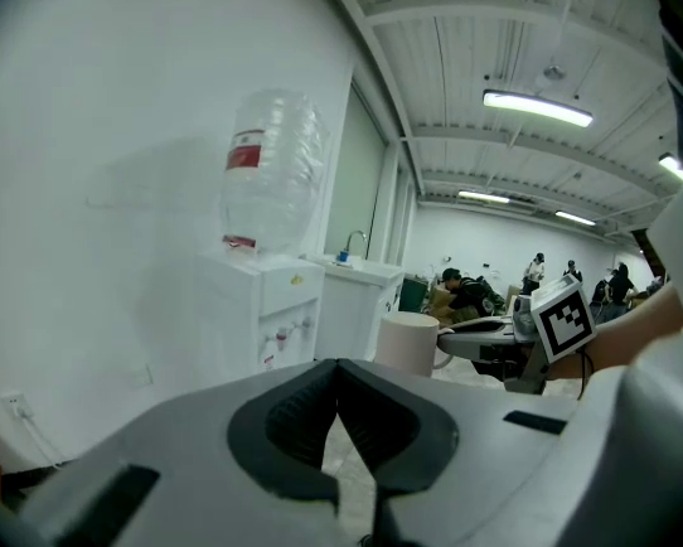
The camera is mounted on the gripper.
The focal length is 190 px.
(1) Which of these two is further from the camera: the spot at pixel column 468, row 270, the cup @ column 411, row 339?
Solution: the spot at pixel column 468, row 270
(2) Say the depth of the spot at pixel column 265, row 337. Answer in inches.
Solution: 17.6 in
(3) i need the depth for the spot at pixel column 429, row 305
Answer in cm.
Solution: 319.2 cm
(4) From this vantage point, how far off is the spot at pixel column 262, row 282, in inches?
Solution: 14.6 in
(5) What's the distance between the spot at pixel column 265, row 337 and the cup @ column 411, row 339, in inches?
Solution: 14.3 in
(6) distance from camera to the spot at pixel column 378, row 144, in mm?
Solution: 2268 mm
